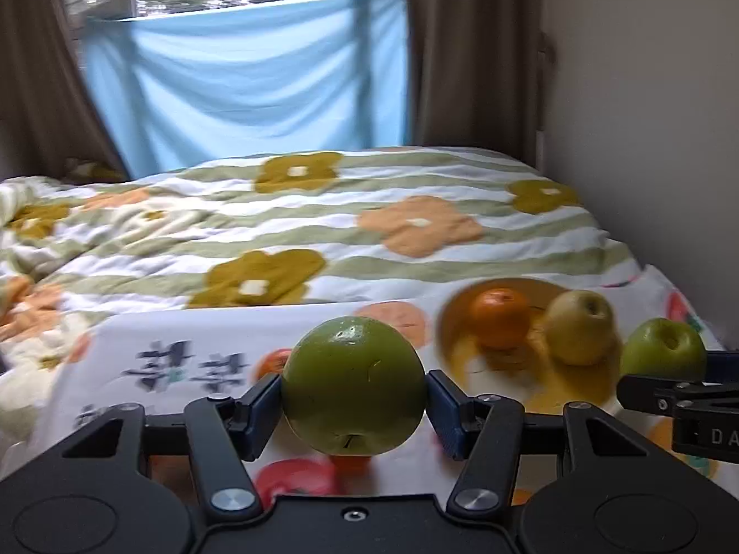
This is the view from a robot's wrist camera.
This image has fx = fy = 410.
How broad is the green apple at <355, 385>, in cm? 4.8 centimeters.
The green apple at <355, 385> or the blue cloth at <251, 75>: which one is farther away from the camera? The blue cloth.
